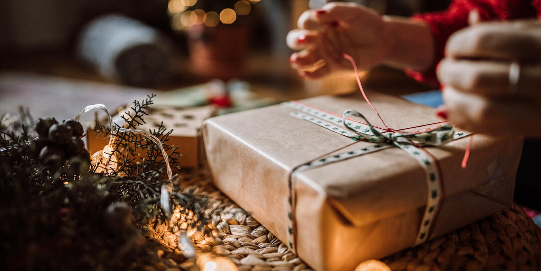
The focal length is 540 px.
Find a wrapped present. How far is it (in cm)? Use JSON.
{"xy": [171, 121], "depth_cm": 55.1}
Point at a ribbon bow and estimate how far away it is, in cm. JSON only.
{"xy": [398, 136], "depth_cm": 40.0}
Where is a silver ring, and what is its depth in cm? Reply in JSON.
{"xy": [514, 77], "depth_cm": 31.7}
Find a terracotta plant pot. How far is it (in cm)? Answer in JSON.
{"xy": [218, 50], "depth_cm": 112.1}
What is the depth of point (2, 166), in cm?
36.1
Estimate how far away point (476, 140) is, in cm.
39.6
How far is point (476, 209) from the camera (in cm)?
40.9
